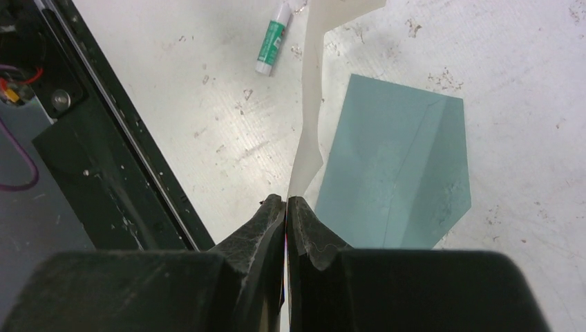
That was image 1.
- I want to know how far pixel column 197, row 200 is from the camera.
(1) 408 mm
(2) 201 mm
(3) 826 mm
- 1
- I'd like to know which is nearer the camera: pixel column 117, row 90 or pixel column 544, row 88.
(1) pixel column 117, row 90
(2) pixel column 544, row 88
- 2
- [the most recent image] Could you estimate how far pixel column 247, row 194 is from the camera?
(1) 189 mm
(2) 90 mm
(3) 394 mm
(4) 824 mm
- 3
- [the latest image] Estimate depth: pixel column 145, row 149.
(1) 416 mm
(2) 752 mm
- 1
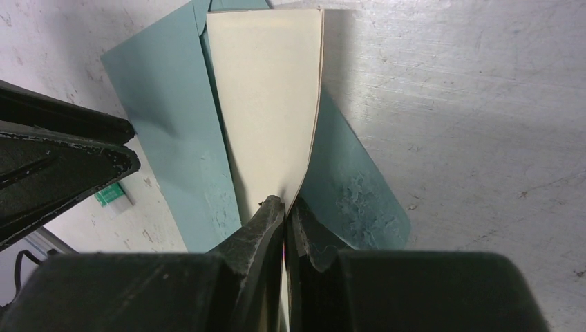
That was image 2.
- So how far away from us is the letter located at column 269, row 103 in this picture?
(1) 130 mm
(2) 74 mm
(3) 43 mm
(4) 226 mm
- 1
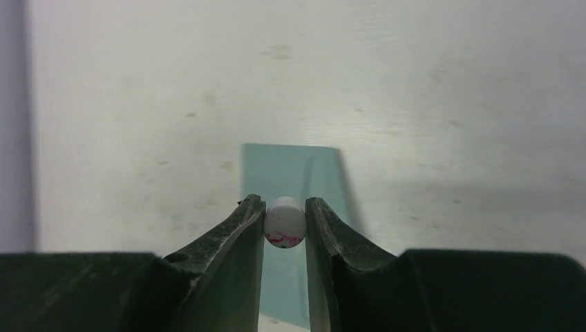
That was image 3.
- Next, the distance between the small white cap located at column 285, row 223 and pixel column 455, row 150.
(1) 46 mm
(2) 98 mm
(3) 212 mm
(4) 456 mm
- 3
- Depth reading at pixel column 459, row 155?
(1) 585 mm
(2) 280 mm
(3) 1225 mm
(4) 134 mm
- 2
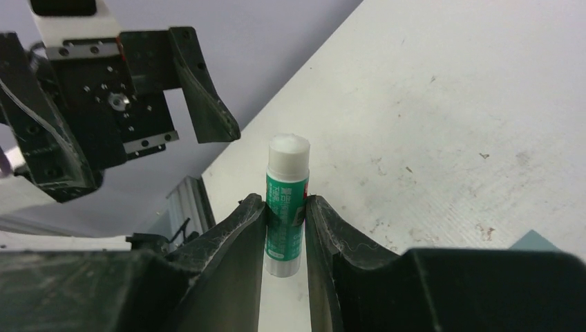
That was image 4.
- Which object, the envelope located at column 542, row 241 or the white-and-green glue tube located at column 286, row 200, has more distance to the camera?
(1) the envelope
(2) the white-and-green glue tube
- 1
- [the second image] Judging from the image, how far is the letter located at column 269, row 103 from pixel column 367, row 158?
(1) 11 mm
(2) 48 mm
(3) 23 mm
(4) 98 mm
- 2
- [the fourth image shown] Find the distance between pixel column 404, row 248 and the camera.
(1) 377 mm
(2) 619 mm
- 1
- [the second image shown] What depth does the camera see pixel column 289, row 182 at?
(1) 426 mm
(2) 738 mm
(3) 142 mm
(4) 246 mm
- 3
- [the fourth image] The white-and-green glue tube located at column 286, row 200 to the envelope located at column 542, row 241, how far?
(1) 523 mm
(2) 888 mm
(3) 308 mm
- 3
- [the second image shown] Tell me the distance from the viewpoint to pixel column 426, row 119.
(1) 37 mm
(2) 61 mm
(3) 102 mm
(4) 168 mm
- 3
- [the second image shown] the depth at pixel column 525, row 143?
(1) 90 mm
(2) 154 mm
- 1
